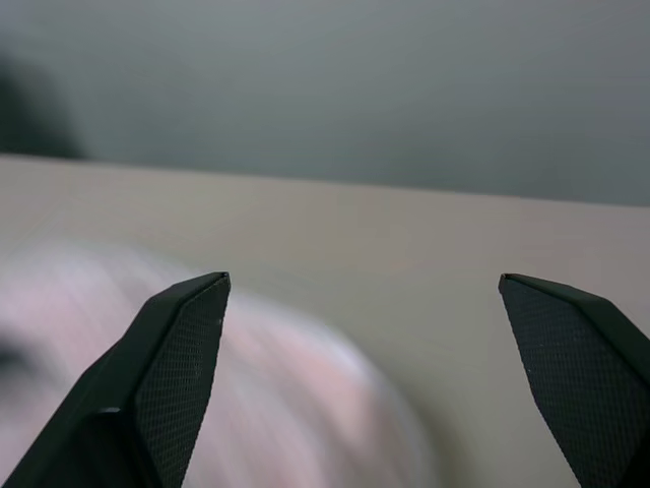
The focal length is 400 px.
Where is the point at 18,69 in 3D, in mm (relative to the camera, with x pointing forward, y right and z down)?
(926, -703, -407)

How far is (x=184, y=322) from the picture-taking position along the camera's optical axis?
7.3 cm

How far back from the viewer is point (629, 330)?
0.067 metres

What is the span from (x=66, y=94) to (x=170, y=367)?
3.605ft

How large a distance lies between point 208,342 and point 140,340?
0.080 feet

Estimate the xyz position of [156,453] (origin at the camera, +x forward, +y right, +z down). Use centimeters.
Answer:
(6.1, -2.5, 3.3)

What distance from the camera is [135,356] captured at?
61 mm

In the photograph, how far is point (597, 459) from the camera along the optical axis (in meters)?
0.066

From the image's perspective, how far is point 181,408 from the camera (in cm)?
7.0

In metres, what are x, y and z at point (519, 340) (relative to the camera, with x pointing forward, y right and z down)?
(0.094, 0.047, 0.023)

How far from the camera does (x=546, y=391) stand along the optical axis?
8.1 centimetres

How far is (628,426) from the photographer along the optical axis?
0.062 metres

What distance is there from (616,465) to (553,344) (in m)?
0.022

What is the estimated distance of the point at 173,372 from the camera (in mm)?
67

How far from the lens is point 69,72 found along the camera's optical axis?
0.914m

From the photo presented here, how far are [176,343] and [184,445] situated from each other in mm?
20
